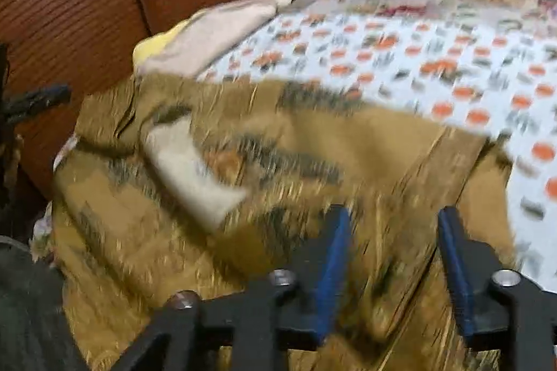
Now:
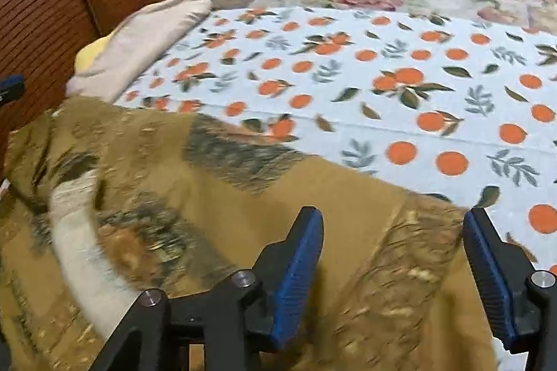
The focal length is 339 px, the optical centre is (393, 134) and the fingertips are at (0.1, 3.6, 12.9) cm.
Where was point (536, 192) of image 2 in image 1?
[538, 136]
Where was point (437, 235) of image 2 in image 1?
[467, 146]
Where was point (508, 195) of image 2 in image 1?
[517, 137]
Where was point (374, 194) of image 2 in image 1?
[426, 124]
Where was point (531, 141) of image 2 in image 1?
[535, 106]
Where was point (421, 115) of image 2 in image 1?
[455, 89]
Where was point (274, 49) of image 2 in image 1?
[339, 44]
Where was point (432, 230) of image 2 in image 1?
[465, 140]
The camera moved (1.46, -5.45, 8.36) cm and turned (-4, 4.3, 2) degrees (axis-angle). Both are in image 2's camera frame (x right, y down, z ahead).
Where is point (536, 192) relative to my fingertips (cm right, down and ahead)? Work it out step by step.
In image 1: (538, 136)
Lens distortion: large, but it mostly cancels out here
With the camera's turn undone = (538, 136) rotated by (4, -4.3, -2) degrees = (509, 108)
Shift in y = 108 − 192 = -84 px
Pixels from centre = 108 − 134 = -26 px
Depth = (focal length × move down − pixels from centre × move ahead) ÷ shift = (339 × (-5.45) − (-26) × 8.36) ÷ (-84) = (-1847.55 − (-217.36)) ÷ (-84) = -1630.19 ÷ (-84) = 19.4 cm
Right of the camera ≈ 8.8 cm
Down from the camera ≈ 3.6 cm
From the fingertips = (right, down, depth) − fingertips = (8.8, 3.6, 19.4) − (0.1, 3.6, 12.9) = (8.7, 0.0, 6.5) cm
Between the fingers? no
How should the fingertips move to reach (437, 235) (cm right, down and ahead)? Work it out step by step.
In image 1: (467, 146)
Lens distortion: small
With the camera's turn undone = (467, 146) rotated by (4, -4.3, -2) degrees = (441, 120)
Shift in y = 120 − 235 = -115 px
Pixels from centre = 120 − 134 = -14 px
Depth = (focal length × move down − pixels from centre × move ahead) ÷ shift = (339 × (-5.45) − (-14) × 8.36) ÷ (-115) = (-1847.55 − (-117.04)) ÷ (-115) = -1730.51 ÷ (-115) = 15.0 cm
Right of the camera = (x − centre x) × depth ÷ focal length = (437 − 393) × 15.0 ÷ 339 = 1.9 cm
Down from the camera = (y − centre y) × depth ÷ focal length = (235 − 134) × 15.0 ÷ 339 = 4.5 cm
From the fingertips = (right, down, depth) − fingertips = (1.9, 4.5, 15.0) − (0.1, 3.6, 12.9) = (1.8, 0.9, 2.1) cm
Between the fingers? no
